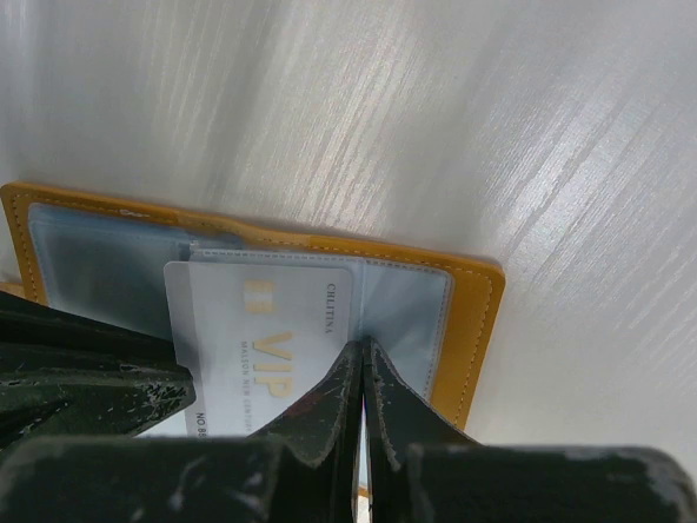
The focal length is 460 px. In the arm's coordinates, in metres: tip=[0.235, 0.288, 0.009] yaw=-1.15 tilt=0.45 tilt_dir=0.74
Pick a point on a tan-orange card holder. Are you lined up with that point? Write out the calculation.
Tan-orange card holder: at (479, 282)
Going straight down, the gripper lands at: (365, 347)
Gap right in the picture ~ 0.033 m
Gap up in the picture ~ 0.028 m
Picture right, in the arm's axes = (cos(yaw), sin(yaw)) = (cos(-1.15), sin(-1.15)) = (0.408, -0.913)
Picture up, in the arm's axes = (-sin(yaw), cos(yaw)) = (0.913, 0.408)
Move = gap right * picture right + gap up * picture up = 0.033 * (0.408, -0.913) + 0.028 * (0.913, 0.408) = (0.039, -0.019) m
New position = tip + move = (0.235, 0.288) + (0.039, -0.019) = (0.274, 0.269) m
Distance to move = sqrt(0.039**2 + (-0.019)**2) = 0.043 m
Lined up (within 0.02 m)? 0.043 >= 0.02, so no
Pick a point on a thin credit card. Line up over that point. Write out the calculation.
Thin credit card: at (263, 332)
Going straight down, the gripper lands at: (365, 347)
Gap right in the picture ~ -0.031 m
Gap up in the picture ~ 0.007 m
Picture right, in the arm's axes = (cos(yaw), sin(yaw)) = (cos(-1.15), sin(-1.15)) = (0.408, -0.913)
Picture up, in the arm's axes = (-sin(yaw), cos(yaw)) = (0.913, 0.408)
Move = gap right * picture right + gap up * picture up = -0.031 * (0.408, -0.913) + 0.007 * (0.913, 0.408) = (-0.006, 0.031) m
New position = tip + move = (0.235, 0.288) + (-0.006, 0.031) = (0.229, 0.319) m
Distance to move = sqrt((-0.006)**2 + 0.031**2) = 0.032 m
Lined up already (within 0.02 m)? 0.032 >= 0.02, so no
